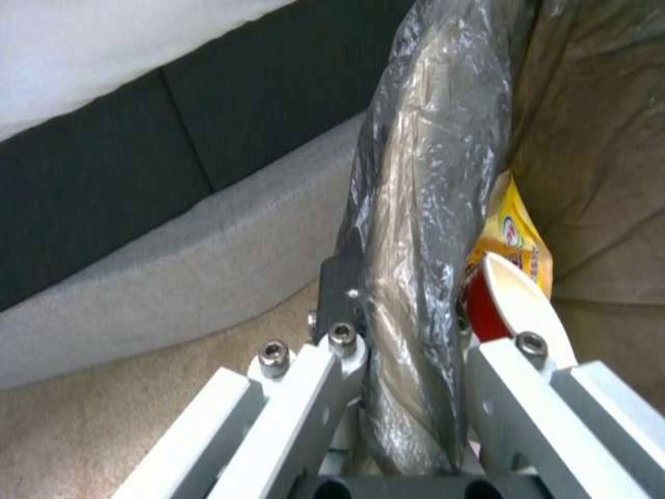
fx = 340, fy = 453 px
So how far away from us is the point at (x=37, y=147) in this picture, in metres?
0.251m
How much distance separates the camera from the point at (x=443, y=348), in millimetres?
90mm
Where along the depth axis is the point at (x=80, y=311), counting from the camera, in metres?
0.348m
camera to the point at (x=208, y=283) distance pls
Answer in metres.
0.390m
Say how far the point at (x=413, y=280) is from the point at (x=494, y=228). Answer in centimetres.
16.6cm
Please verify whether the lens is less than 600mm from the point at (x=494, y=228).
yes
